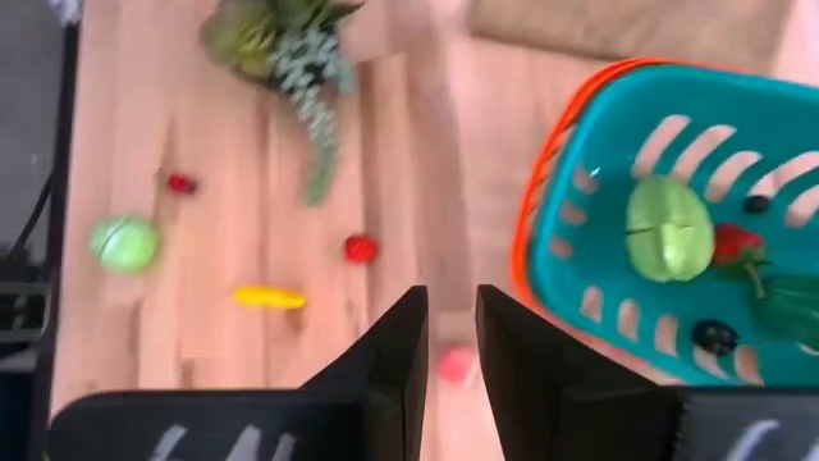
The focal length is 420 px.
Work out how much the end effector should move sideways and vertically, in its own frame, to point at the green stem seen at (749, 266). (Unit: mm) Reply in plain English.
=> Move 203 mm to the right and 60 mm down.
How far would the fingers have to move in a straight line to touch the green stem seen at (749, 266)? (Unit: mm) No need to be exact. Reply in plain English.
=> Estimated at 256 mm.
